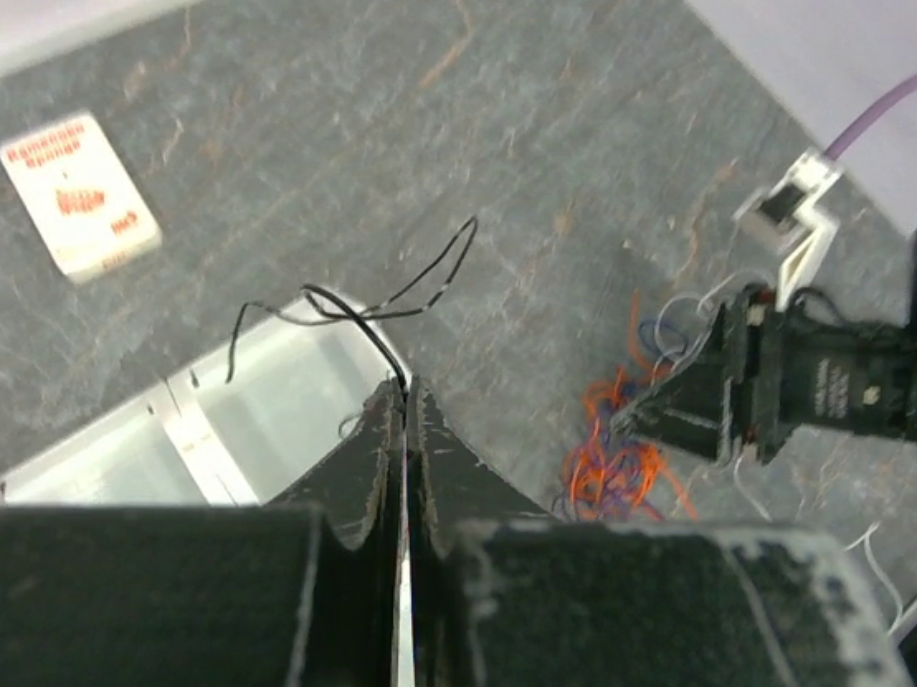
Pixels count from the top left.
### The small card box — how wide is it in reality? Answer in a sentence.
A gripper closing on the small card box needs an opening of about 0.068 meters.

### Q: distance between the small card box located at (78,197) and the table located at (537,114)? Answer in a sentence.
Taking depth into account, the small card box and the table are 0.366 meters apart.

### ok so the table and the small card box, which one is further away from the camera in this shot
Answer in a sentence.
Of the table and the small card box, the one with the larger depth is the table.

